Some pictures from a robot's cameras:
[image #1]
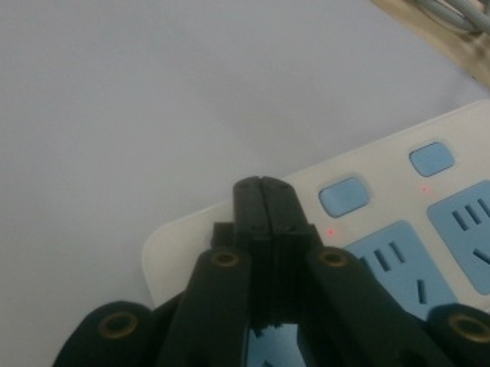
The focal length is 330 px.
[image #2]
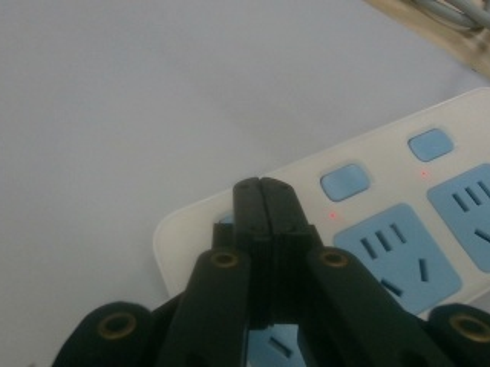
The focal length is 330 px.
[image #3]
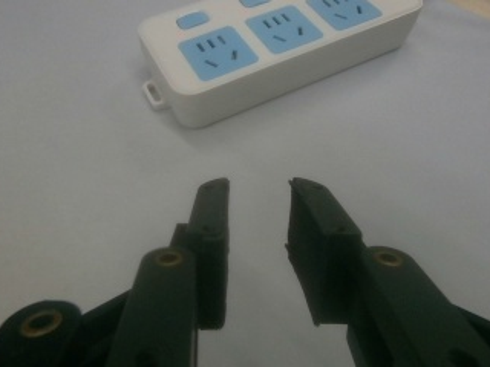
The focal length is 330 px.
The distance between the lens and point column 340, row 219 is 79 millimetres.
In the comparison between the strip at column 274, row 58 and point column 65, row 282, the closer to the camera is point column 65, row 282.
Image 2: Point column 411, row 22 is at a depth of 248 millimetres.
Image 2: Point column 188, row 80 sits 180 millimetres from the camera.
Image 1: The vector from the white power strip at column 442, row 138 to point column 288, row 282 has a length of 101 millimetres.
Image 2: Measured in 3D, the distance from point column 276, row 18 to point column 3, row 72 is 158 millimetres.
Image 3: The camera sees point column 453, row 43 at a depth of 237 millimetres.
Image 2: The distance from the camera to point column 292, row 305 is 80 millimetres.
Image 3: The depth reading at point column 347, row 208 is 172 millimetres.
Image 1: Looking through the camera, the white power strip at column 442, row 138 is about 139 millimetres away.
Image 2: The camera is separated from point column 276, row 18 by 205 millimetres.
